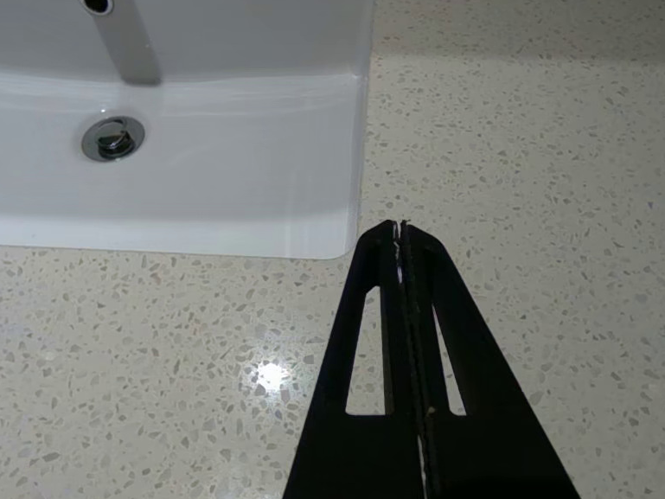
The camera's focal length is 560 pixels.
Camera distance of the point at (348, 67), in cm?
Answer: 44.1 cm
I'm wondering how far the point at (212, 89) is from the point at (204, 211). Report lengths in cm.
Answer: 12.8 cm
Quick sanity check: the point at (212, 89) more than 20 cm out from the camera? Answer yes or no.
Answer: yes
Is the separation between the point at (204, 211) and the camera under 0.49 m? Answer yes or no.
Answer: yes
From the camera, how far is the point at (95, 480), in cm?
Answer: 24.0 cm
